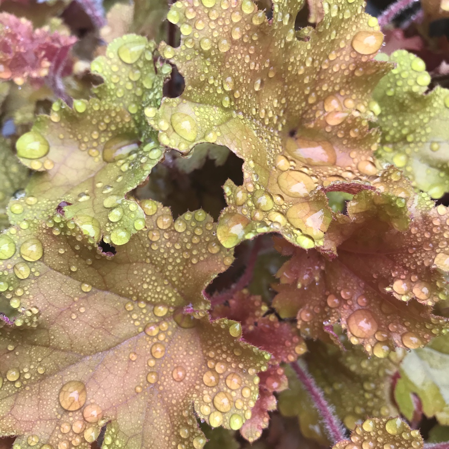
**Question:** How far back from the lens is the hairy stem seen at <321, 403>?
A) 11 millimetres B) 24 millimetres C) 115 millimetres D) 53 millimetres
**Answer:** C

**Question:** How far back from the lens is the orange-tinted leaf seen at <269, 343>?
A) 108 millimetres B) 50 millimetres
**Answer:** A

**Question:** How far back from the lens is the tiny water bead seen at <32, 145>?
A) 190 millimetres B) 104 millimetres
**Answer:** B

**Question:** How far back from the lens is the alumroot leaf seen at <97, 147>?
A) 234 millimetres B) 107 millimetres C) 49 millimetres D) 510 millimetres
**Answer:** B

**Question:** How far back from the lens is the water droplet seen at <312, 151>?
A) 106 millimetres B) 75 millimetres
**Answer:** A

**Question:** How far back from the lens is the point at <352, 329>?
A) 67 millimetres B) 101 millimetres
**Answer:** B

